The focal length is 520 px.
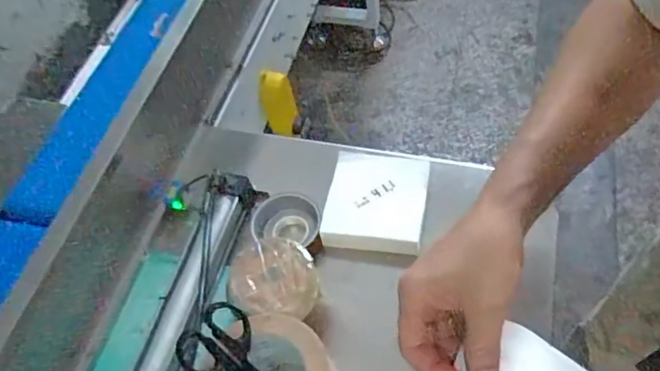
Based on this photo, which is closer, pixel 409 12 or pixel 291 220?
pixel 291 220

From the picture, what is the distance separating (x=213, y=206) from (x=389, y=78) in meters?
1.317

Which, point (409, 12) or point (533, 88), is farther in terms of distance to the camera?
point (409, 12)

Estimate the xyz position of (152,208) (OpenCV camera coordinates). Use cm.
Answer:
(-21.9, 3.0, 67.0)

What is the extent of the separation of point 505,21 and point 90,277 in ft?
5.974

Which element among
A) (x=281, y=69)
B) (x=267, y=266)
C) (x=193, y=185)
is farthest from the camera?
(x=281, y=69)

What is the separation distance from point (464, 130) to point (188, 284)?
1.294 meters

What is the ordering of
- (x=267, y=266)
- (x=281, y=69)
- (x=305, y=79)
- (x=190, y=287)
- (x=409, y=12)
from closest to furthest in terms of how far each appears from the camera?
(x=267, y=266), (x=190, y=287), (x=281, y=69), (x=305, y=79), (x=409, y=12)

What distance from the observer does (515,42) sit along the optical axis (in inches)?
75.92

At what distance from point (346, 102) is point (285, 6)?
2.547 feet

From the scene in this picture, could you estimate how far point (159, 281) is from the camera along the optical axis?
2.120 ft

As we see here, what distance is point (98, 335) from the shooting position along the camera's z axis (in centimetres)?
60.6

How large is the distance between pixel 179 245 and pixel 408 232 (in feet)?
0.938

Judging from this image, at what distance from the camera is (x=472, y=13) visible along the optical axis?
6.613 ft

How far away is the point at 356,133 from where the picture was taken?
1669 mm

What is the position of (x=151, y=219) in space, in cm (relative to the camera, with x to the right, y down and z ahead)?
(-21.9, 4.3, 66.5)

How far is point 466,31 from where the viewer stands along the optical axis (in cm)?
197.8

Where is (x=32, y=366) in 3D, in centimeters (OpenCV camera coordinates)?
(-30.9, 19.0, 56.8)

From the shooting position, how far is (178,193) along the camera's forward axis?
68.7cm

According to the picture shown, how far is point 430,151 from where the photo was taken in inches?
66.04

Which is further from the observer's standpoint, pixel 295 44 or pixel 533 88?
pixel 533 88

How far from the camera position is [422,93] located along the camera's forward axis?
5.922 ft

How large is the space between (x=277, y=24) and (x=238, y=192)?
1.333 ft
